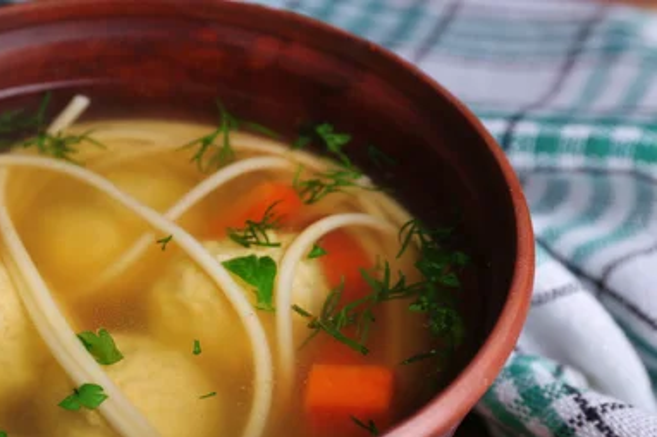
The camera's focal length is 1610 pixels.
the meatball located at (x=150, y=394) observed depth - 0.302 metres
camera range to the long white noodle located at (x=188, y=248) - 0.326 metres
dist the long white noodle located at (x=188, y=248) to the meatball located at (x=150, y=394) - 0.038 metres
